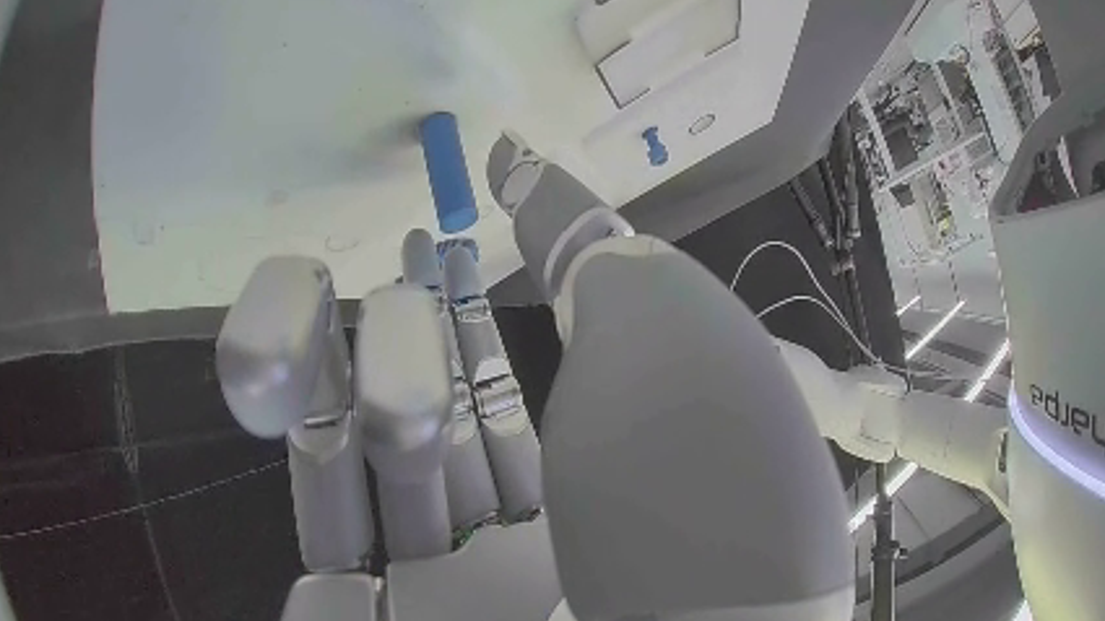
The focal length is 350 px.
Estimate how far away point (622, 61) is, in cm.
12.9
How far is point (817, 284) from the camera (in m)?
0.648
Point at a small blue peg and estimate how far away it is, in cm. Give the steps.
Pixel: (448, 172)
Opposite edges: (434, 113), (461, 232)
Apparent span = sqrt((461 - 434)^2 + (232 - 113)^2) = 122 px
Actual span ≈ 4.4 cm
Distance = focal length * actual span / apparent span = 350 * 4.4 / 122 = 12.6 cm
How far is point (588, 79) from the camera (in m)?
0.158
